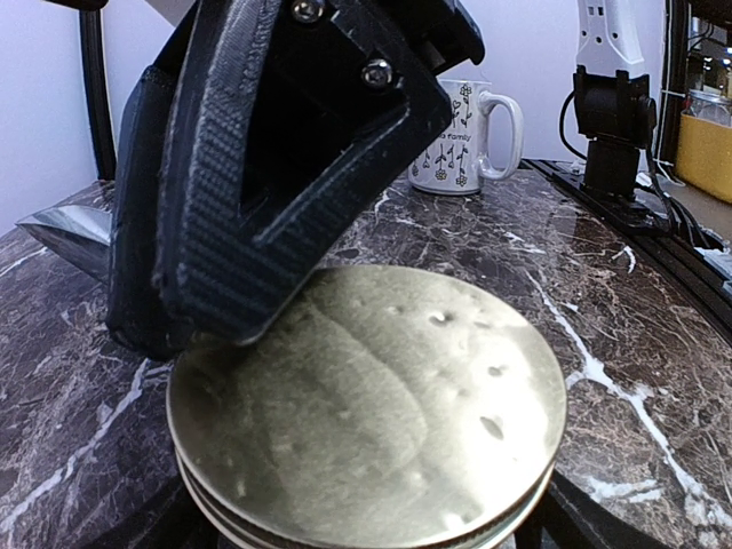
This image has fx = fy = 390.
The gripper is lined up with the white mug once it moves 95 millimetres right and 37 millimetres up.
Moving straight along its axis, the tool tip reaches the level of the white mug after 325 millimetres.
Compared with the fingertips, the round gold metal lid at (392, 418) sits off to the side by 4 millimetres right.
